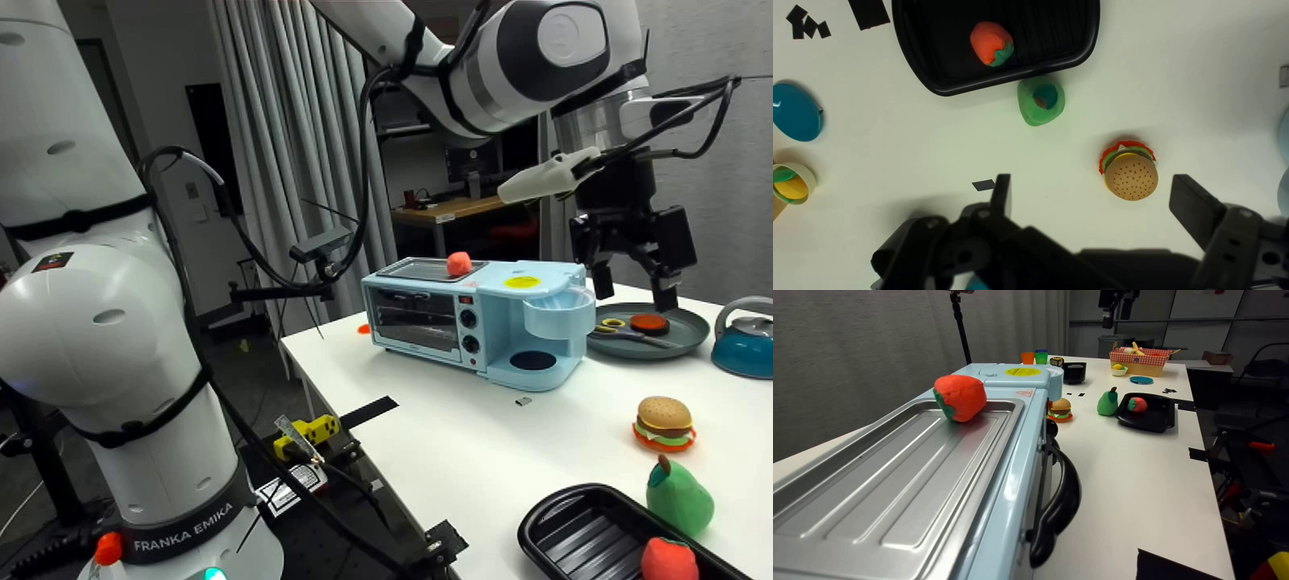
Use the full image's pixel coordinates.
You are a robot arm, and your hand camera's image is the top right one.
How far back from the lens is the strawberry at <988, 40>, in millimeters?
347
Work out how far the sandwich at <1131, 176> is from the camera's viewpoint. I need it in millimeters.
369
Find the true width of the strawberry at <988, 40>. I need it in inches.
2.1
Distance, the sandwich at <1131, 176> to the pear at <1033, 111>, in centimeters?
14.7
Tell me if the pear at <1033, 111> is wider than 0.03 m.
yes
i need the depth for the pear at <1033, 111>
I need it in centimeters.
35.1
